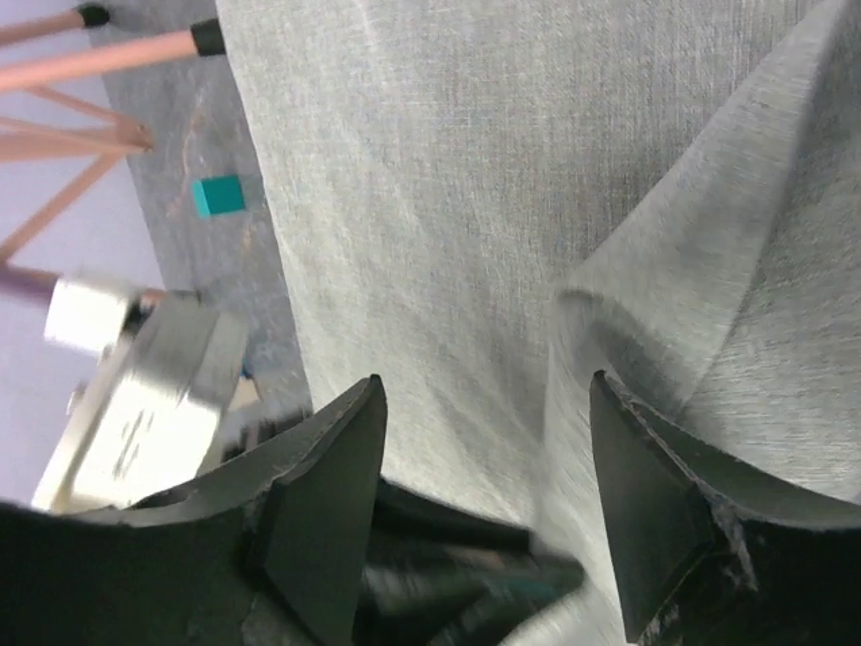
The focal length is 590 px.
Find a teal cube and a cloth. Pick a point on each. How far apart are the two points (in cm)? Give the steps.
Teal cube: at (219, 199), depth ≈ 40.4 cm
Cloth: at (712, 196), depth ≈ 16.7 cm
Offset across the image ≈ 25.8 cm
Depth offset = 40.4 - 16.7 = 23.7 cm
Total distance = √(offset across the image² + depth offset²) = √(25.8² + 23.7²) = 35.0 cm
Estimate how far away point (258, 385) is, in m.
0.496
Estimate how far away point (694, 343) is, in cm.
18.5
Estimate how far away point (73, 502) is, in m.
0.134
